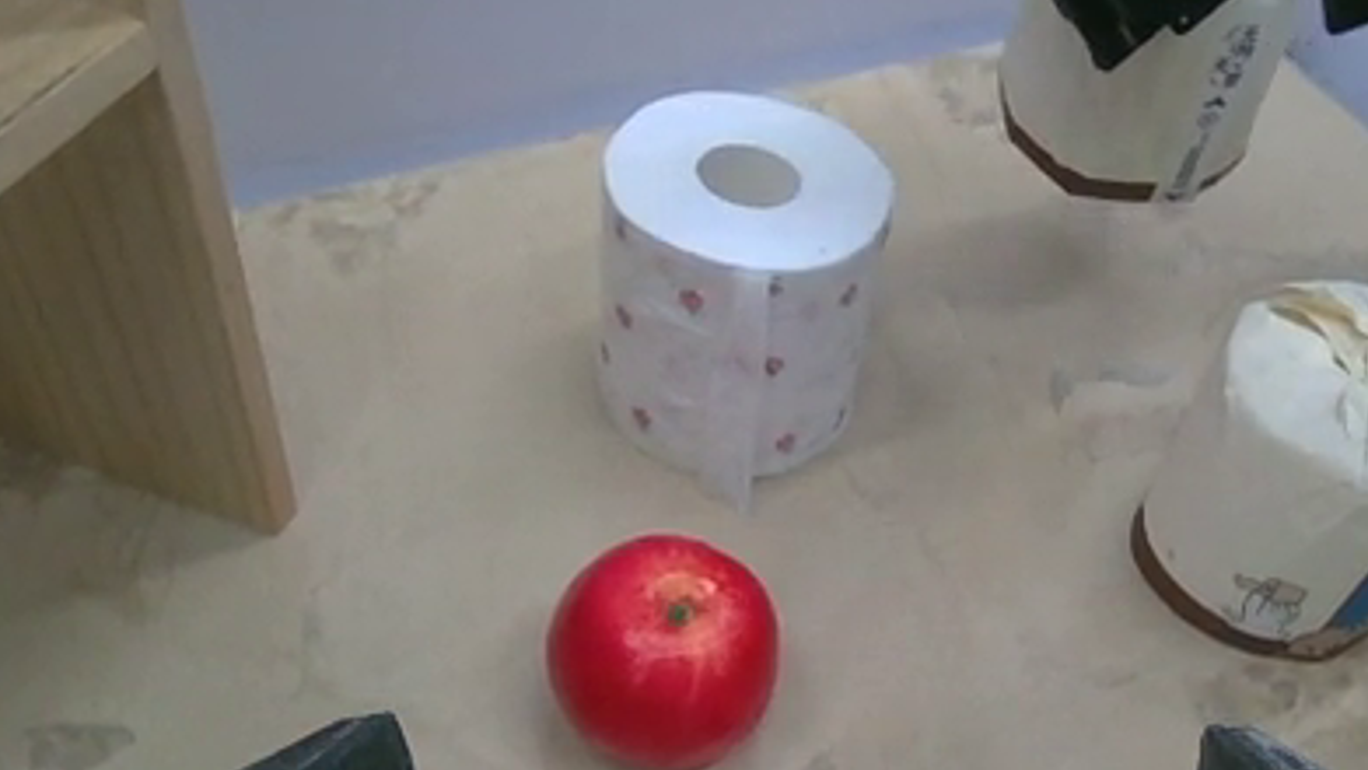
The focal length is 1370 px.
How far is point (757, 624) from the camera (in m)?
0.448
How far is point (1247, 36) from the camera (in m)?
0.509
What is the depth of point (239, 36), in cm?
57.2
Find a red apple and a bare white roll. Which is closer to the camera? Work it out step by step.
Red apple: at (666, 628), depth ≈ 43.1 cm
Bare white roll: at (746, 204), depth ≈ 52.4 cm
Comparison: 43.1 < 52.4
Closer: red apple
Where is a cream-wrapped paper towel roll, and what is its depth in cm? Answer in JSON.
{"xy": [1352, 425], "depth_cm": 47.4}
